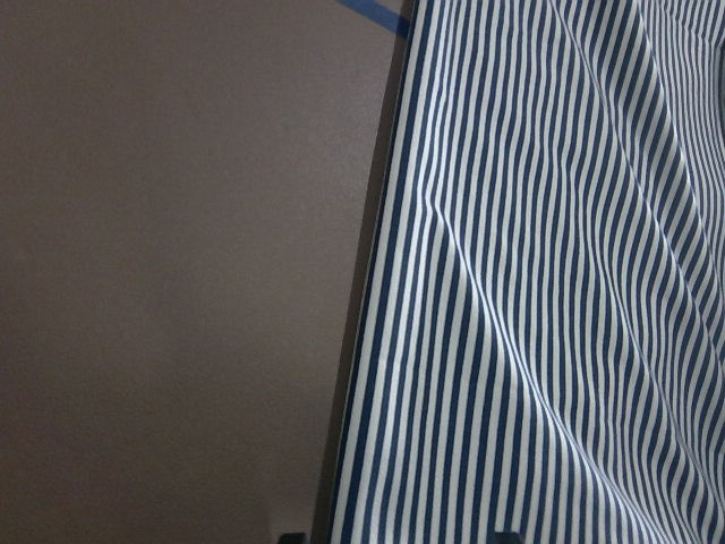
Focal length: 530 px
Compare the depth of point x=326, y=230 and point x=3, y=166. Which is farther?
point x=326, y=230

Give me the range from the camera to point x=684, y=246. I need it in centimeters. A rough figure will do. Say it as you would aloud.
twenty-eight centimetres

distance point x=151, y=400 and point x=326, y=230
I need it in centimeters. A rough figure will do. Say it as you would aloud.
eight centimetres

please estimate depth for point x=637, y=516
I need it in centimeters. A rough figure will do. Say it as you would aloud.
twenty-two centimetres

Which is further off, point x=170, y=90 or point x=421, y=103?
point x=421, y=103

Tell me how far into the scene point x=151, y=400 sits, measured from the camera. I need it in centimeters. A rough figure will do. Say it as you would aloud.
fifteen centimetres

